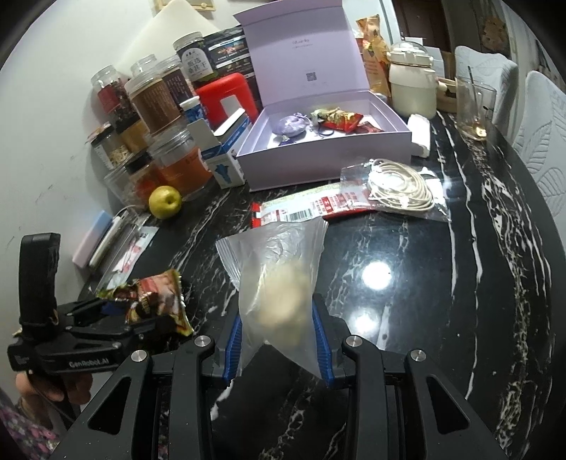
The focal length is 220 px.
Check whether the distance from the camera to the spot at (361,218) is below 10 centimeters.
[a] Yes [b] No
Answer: b
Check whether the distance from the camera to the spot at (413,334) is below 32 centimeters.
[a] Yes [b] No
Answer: a
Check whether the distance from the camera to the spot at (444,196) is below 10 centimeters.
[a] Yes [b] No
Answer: b
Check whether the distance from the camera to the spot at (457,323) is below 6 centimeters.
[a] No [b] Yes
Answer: a
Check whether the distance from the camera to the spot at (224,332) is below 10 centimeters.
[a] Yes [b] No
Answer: a
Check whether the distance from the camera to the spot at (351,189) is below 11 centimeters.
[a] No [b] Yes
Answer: a
